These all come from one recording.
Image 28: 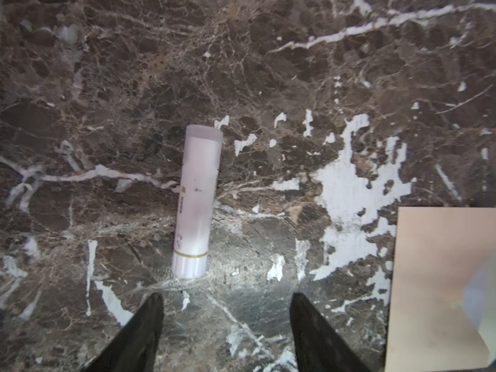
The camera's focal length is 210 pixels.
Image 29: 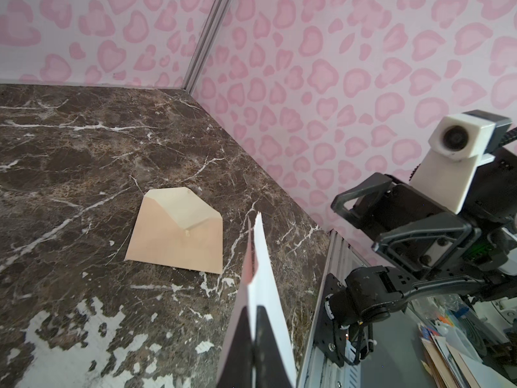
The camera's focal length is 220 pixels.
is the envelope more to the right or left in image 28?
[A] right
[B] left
A

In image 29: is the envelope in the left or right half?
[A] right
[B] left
B

